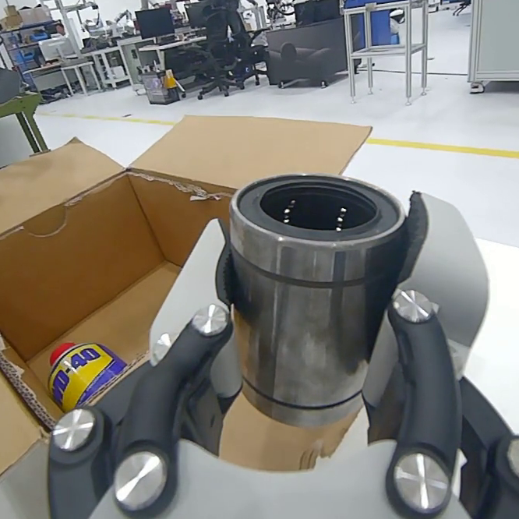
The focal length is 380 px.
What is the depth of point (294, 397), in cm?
11.2
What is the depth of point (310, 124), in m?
0.414
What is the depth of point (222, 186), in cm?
38.2
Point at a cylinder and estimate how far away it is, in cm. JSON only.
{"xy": [319, 247], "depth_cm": 8.9}
